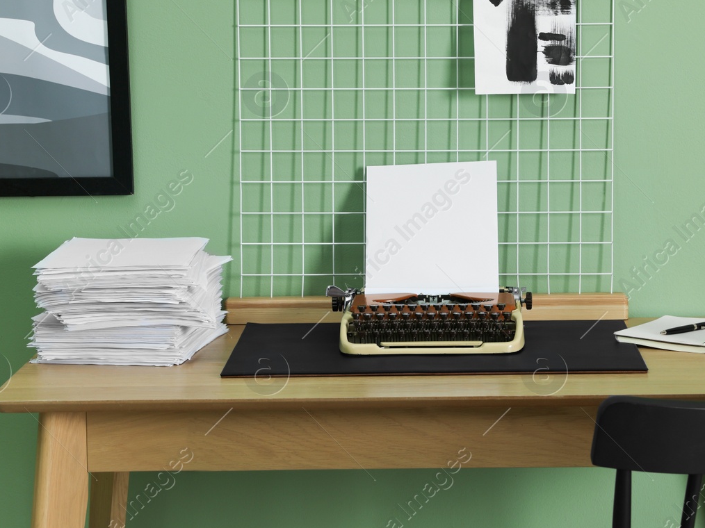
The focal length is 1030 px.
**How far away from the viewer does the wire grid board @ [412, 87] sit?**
About 1.920 metres

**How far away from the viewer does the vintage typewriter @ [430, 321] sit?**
About 1.665 metres

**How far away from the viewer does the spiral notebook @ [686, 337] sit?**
About 1.730 metres

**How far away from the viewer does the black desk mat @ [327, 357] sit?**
About 1.652 metres

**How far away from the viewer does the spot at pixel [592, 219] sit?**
About 1.934 metres

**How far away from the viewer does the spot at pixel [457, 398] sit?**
About 1.490 metres

